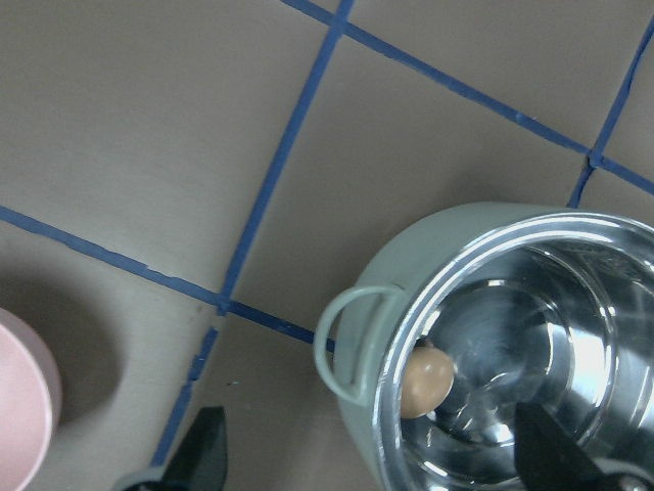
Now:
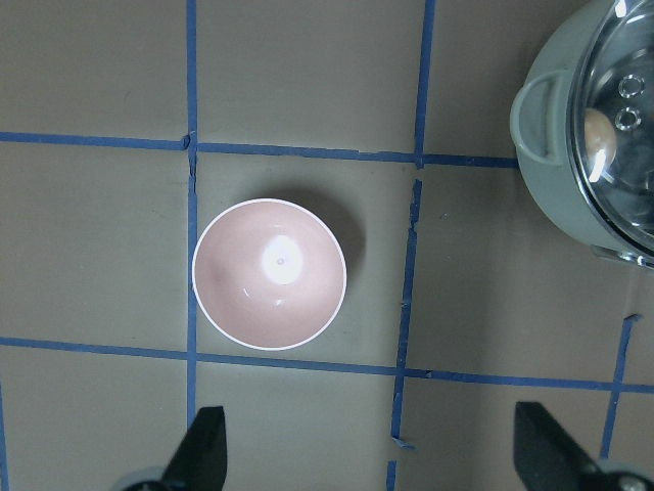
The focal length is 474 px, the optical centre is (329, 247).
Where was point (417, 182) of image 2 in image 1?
[211, 331]
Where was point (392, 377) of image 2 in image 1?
out of view
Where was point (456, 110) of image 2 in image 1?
[287, 260]
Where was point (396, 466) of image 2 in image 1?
out of view
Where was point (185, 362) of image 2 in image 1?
out of view
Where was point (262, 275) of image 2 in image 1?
out of view
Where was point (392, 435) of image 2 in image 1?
out of view
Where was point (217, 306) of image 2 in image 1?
out of view
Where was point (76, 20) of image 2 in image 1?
out of view
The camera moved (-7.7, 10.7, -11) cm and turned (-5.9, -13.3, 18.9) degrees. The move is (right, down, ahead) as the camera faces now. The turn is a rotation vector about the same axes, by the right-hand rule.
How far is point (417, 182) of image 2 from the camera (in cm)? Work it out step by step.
Match in image 1: (211, 331)
Lens distortion: small
Without the rotation = (211, 331) rotated by (5.9, 13.3, -18.9) degrees = (347, 295)
Shift in y = 295 - 182 = 113 px
Pixels from centre = 295 - 247 = 48 px
Depth = (focal length · move down - pixels from centre · move ahead) / shift = (474 · 10.7 - 48 · (-11)) / 113 = (5071.8 - (-528)) / 113 = 5599.8 / 113 = 49.6 cm
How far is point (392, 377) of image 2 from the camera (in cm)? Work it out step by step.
Match in image 1: out of view, so can't triangulate
Estimated depth ≈ 53.6 cm
